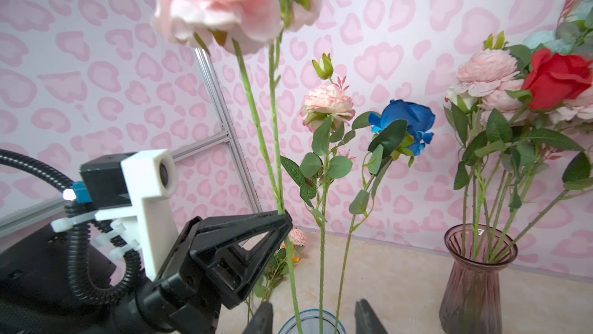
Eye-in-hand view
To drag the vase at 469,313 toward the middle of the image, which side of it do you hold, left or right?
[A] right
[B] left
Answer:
B
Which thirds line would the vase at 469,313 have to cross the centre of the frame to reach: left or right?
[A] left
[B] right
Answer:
A
